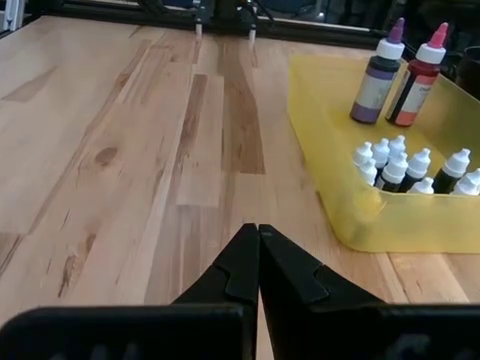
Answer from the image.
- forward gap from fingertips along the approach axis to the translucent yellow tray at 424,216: 105 mm
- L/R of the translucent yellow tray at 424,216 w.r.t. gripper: right
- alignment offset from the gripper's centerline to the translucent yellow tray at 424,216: 127 mm to the right, then 46 mm down
